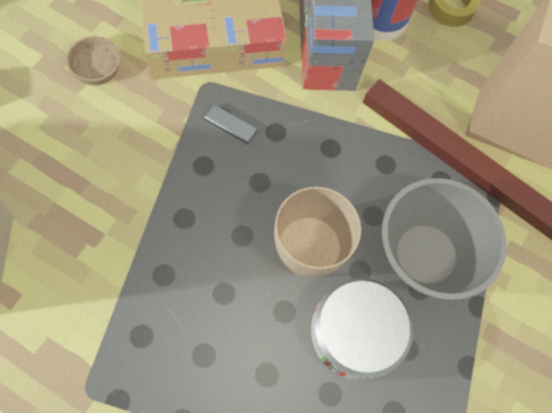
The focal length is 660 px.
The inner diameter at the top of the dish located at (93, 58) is 4.9 cm.
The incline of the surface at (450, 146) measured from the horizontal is 1°.
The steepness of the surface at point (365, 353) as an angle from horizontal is 0°.
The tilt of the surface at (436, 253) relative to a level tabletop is 0°.
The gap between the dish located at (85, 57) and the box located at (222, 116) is 10.1 cm.
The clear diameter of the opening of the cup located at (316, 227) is 7.1 cm.
